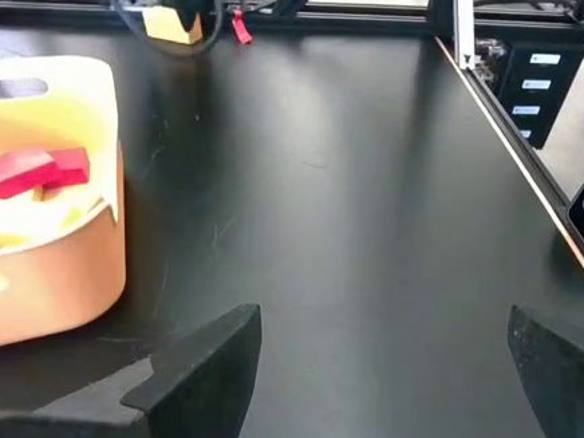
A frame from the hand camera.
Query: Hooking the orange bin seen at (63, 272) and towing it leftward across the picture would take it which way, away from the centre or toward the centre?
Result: away from the centre
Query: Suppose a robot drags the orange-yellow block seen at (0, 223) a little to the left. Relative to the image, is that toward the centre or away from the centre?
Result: away from the centre
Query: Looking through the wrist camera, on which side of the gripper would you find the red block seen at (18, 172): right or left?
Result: left
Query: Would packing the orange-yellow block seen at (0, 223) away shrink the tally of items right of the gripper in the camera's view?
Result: no
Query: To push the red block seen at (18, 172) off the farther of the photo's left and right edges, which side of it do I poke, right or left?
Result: left
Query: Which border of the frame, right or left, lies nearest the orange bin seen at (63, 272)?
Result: left
